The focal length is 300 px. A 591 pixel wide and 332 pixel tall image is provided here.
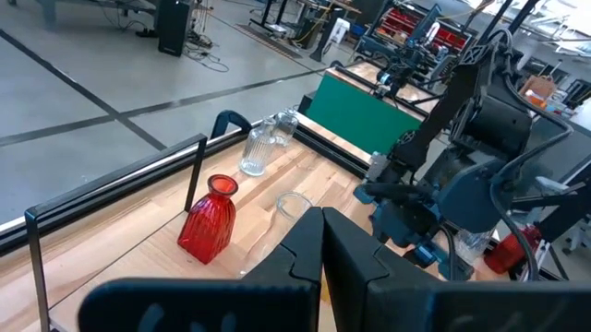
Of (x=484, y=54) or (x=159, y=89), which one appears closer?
(x=484, y=54)

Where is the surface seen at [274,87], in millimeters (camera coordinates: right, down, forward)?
(-284, -1029, 3773)

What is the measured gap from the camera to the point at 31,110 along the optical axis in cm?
182.2

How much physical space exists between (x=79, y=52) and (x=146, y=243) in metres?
3.06

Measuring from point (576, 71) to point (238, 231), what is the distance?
15.356 feet

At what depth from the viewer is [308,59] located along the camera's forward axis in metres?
5.30

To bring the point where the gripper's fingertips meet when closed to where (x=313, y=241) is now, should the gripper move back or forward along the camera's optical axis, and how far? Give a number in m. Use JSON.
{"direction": "back", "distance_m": 0.034}

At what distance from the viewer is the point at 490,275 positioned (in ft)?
2.28

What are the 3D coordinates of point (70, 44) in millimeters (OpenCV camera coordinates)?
(-2045, -1120, 2670)

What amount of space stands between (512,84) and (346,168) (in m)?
0.49

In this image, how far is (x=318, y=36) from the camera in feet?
17.46

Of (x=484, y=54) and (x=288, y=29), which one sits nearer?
(x=484, y=54)

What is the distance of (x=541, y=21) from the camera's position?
3405 mm

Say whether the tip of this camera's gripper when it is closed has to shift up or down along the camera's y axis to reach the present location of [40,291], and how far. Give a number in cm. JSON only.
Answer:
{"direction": "down", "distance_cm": 9.1}

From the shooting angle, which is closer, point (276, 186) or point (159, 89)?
point (276, 186)

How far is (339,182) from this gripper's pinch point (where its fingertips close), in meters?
0.68

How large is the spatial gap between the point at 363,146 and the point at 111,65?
2.36m

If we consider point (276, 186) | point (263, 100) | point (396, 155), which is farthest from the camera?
point (263, 100)

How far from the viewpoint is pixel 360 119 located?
5.825 feet

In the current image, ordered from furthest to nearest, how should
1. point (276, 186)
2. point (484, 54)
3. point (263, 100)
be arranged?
point (263, 100) → point (276, 186) → point (484, 54)

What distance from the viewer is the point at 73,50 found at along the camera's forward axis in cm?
261.6

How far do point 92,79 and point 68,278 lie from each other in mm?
2552

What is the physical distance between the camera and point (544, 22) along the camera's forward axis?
11.125 ft

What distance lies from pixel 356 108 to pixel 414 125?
337 millimetres

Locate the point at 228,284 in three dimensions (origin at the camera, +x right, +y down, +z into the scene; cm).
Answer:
(-0.8, 1.3, 3.4)

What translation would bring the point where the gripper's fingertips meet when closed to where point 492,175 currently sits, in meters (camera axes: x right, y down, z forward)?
(0.181, -0.012, 0.181)

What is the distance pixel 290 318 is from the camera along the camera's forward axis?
36mm
